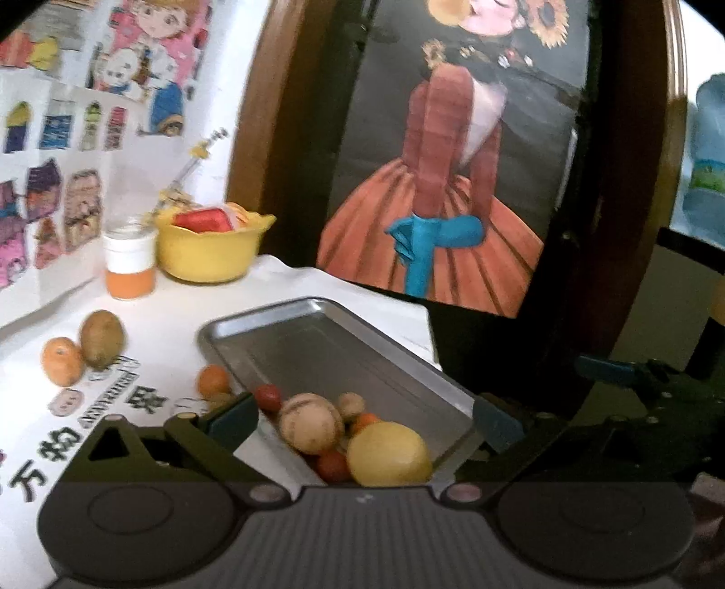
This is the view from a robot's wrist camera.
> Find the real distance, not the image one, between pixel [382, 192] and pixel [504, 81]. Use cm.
46.0 cm or so.
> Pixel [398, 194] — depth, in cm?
80.3 cm or so.
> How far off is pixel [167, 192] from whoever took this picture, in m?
The depth is 0.388 m.
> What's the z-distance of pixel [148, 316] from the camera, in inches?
Estimated at 14.7 in.
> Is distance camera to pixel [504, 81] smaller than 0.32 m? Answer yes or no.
No
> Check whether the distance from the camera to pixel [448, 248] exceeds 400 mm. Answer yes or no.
Yes
